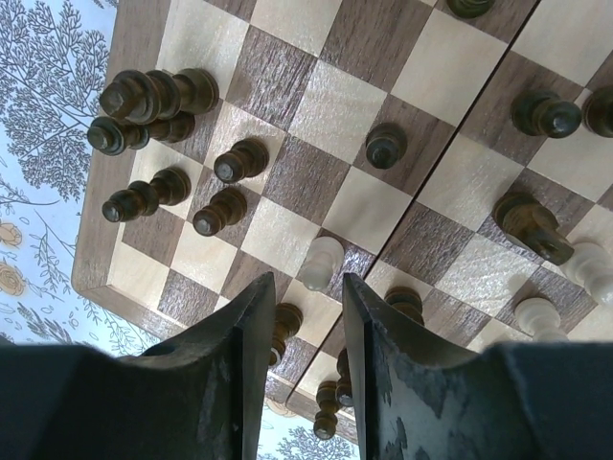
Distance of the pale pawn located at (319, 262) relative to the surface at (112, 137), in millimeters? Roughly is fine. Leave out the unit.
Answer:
87
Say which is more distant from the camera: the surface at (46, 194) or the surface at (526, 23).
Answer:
surface at (46, 194)
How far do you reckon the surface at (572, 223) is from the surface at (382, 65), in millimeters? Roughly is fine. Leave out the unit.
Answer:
95
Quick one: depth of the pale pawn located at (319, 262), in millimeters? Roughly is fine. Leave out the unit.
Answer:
154
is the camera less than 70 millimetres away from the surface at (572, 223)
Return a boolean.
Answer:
false
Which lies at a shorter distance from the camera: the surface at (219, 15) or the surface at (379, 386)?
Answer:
surface at (379, 386)
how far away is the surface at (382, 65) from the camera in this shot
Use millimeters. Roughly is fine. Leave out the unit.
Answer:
137
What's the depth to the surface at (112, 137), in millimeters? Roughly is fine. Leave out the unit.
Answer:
123
